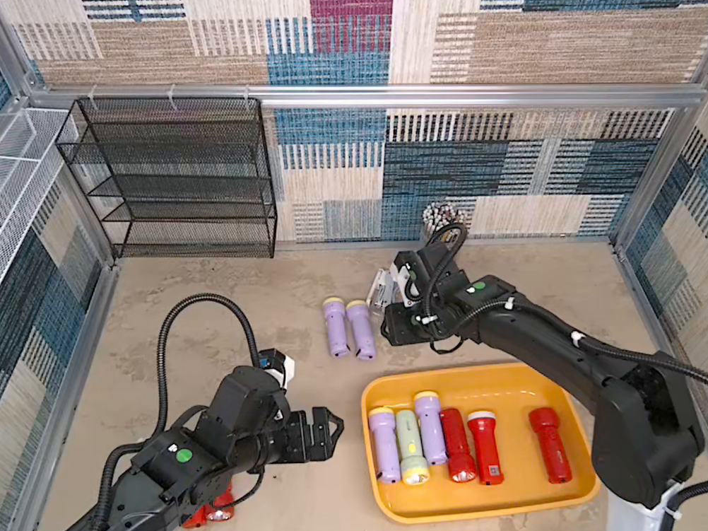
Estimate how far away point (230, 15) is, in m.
0.857
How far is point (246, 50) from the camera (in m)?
0.907
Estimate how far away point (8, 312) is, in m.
0.908
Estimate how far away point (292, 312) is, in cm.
111.3
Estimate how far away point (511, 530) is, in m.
0.839
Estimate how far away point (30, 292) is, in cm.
97.1
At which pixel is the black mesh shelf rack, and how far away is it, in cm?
(163, 172), 111.0 cm
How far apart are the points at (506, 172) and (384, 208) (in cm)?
27.1
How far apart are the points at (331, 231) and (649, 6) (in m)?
0.716
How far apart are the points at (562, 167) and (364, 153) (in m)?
0.415
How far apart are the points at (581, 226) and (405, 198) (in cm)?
41.6
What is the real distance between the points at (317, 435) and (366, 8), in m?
0.664
